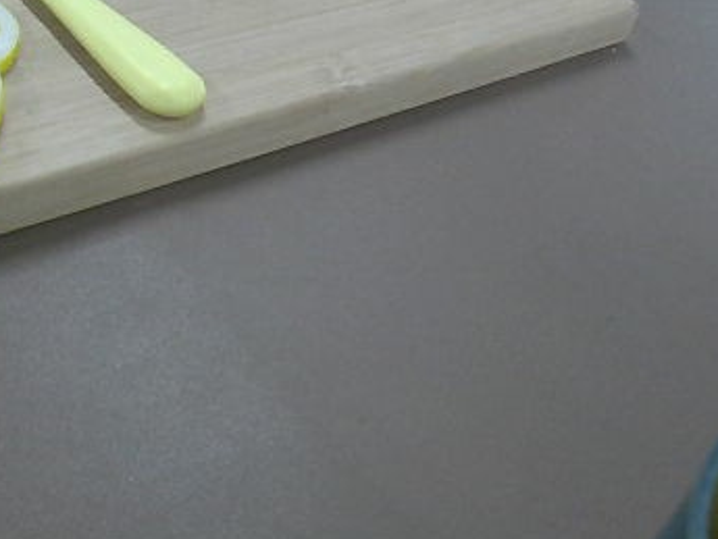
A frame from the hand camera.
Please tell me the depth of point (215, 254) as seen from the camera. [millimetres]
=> Somewhere near 278 millimetres.
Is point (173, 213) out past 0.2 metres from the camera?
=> Yep.
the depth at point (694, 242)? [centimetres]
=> Depth: 31.9 centimetres.
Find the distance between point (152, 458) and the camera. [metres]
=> Point (152, 458) sits about 0.228 metres away.
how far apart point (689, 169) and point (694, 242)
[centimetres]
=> Looks like 4.0 centimetres.
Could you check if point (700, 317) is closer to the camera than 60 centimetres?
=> Yep.
